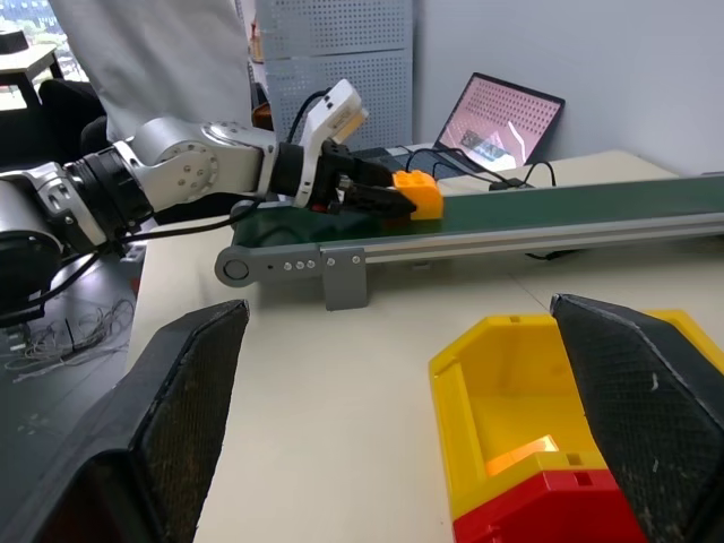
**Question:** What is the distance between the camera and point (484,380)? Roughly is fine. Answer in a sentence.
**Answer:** Along the camera's viewing axis, point (484,380) is 0.33 meters out.

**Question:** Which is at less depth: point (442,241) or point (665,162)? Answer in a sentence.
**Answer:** Looking at point (442,241) and point (665,162), the camera sits closer to point (442,241).

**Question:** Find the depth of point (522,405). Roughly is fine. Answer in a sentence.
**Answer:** From the lens, point (522,405) is about 0.33 meters away.

